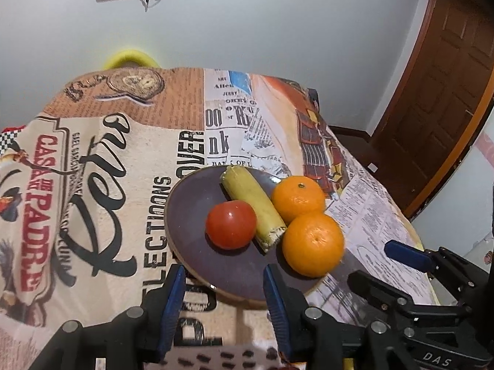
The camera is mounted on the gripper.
Prompt: Do you know how wide the tomato is?
[a] 0.027 m
[b] 0.082 m
[c] 0.047 m
[d] 0.015 m
Response: c

Prompt: camera to the dark purple plate distance pls
[a] 0.207 m
[b] 0.882 m
[c] 0.428 m
Response: a

Prompt: Which object has the greater depth, the corn cob seen at (238, 182) or the tomato?
[a] the tomato
[b] the corn cob
Response: b

